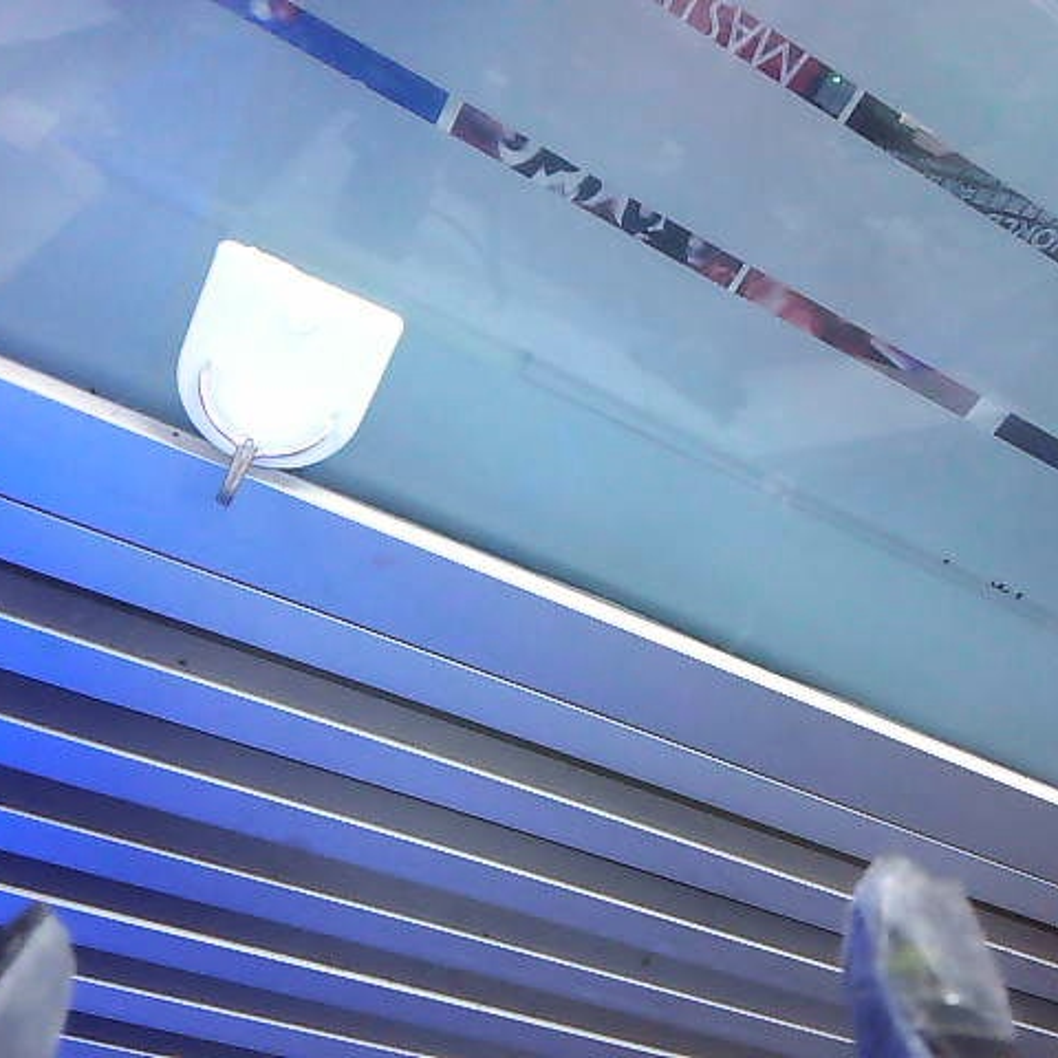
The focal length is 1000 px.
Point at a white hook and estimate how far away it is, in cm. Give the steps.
Location: (283, 366)
Edges: (181, 349), (359, 428)
Size in the image = sqrt((359 - 181)^2 + (428 - 349)^2) = 195 px
True size: about 5.8 cm
Distance = focal length * true size / size in the image = 1000 * 5.8 / 195 = 29.7 cm
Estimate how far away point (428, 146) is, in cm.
29.7
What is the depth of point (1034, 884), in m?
0.46
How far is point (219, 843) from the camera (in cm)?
36.6
